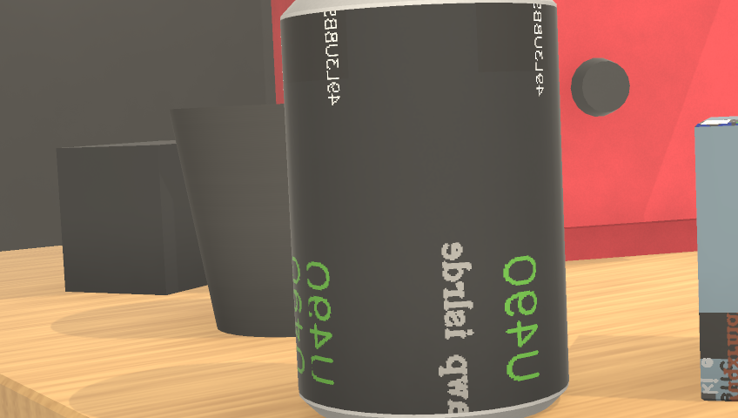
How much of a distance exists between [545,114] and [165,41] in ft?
2.493

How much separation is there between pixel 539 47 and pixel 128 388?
0.162 m

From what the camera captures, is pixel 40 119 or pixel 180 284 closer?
pixel 180 284

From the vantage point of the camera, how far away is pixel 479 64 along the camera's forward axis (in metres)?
0.309

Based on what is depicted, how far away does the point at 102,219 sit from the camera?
59.2 cm

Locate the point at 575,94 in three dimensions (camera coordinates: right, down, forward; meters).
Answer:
(0.097, -0.054, 0.596)

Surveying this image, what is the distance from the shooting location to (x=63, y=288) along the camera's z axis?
0.618 m

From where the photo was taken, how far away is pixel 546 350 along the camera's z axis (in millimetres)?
325

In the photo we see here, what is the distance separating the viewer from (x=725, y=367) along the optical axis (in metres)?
0.332

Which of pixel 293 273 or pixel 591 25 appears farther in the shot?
pixel 591 25

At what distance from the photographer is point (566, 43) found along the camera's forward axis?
24.27 inches

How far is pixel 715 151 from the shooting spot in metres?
0.328

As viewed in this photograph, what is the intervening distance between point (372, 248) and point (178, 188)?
288mm

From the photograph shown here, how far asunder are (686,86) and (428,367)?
1.196 ft

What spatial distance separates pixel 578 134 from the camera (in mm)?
621

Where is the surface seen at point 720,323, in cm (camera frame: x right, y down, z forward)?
(9.2, 3.0, 33.2)

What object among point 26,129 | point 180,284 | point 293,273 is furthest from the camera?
point 26,129
